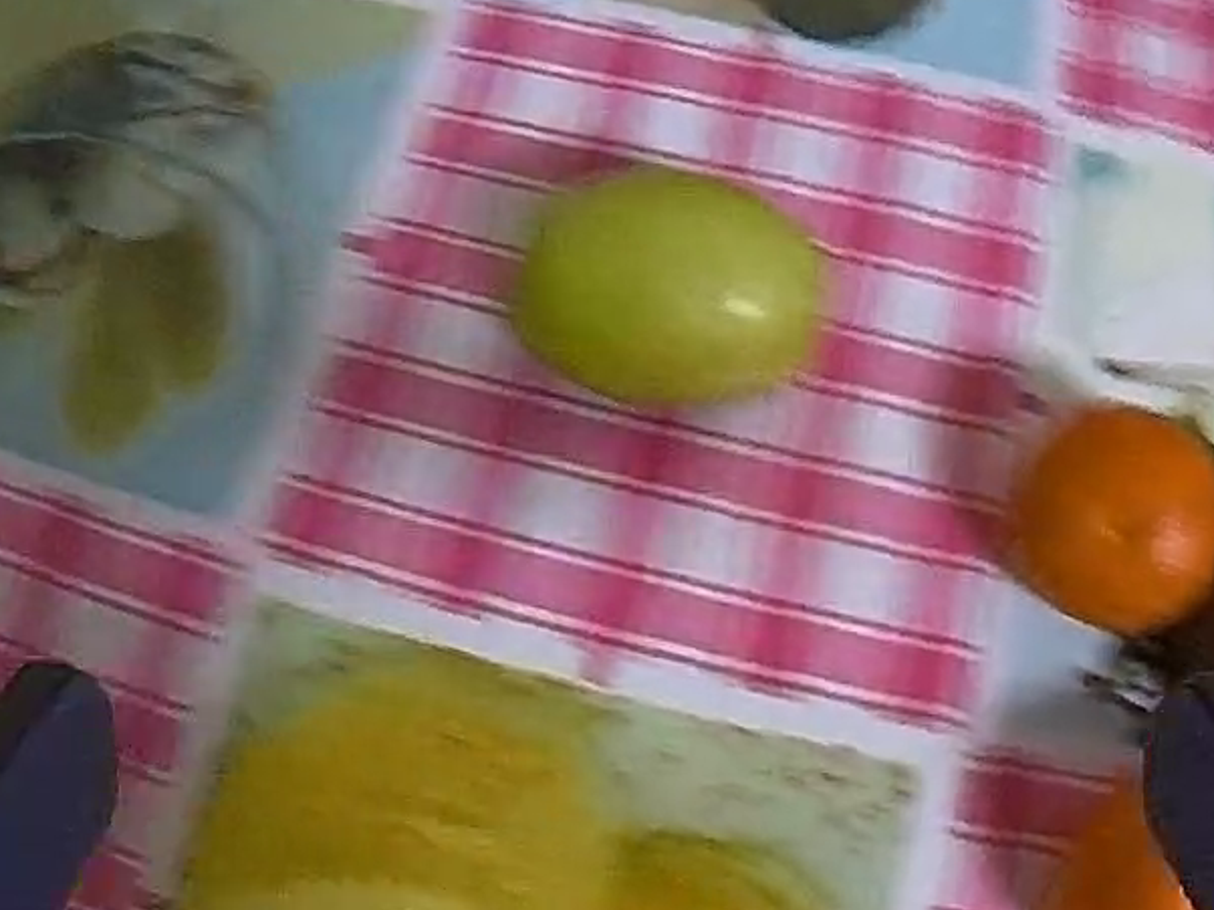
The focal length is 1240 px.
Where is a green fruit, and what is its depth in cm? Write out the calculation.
Pixel: (660, 285)
Edges: (528, 251), (818, 330)
Apparent size = sqrt((818 - 528)^2 + (330 - 251)^2) = 301 px
Real size: about 4.7 cm
Distance from the camera = focal length * real size / apparent size = 1240 * 4.7 / 301 = 19.4 cm
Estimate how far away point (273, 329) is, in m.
0.219
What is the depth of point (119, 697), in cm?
18.8
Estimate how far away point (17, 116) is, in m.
0.241
